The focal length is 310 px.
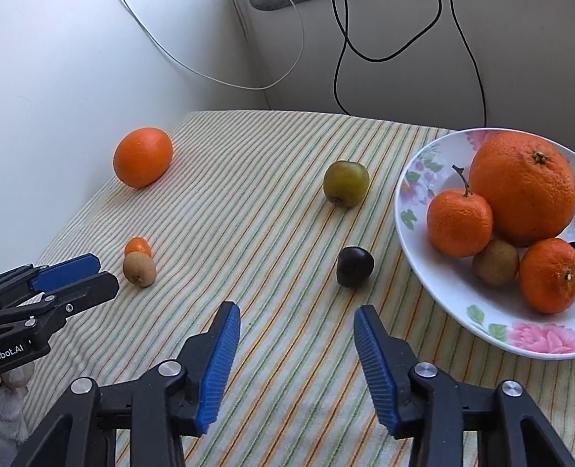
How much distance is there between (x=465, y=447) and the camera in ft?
0.307

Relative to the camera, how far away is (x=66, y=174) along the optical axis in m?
0.318

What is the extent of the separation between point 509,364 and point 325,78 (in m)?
0.504

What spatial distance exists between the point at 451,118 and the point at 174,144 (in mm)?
420

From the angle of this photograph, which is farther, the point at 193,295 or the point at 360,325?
the point at 193,295

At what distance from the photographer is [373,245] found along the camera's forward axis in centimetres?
18.9

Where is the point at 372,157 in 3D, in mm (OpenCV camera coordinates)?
(72, -64, 246)

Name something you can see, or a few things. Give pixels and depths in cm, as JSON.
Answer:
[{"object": "green plum", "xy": [345, 183], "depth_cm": 20.3}, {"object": "large orange", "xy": [142, 156], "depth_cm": 29.7}, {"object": "floral plate", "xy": [539, 339], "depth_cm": 9.4}, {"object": "dark plum", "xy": [355, 266], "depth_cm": 16.3}]

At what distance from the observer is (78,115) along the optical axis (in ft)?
1.009

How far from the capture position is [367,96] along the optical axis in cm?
46.7

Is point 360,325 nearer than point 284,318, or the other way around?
point 360,325

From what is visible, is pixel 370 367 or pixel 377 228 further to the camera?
pixel 377 228

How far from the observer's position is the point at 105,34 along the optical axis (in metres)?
0.293

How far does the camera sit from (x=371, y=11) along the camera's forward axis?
0.347 meters

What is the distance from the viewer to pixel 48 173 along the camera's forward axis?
29.3cm

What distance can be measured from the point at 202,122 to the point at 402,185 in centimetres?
31.8

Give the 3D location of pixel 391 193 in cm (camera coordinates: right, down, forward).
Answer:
(7.6, -2.9, 21.4)

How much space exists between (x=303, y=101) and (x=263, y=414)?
0.540 m
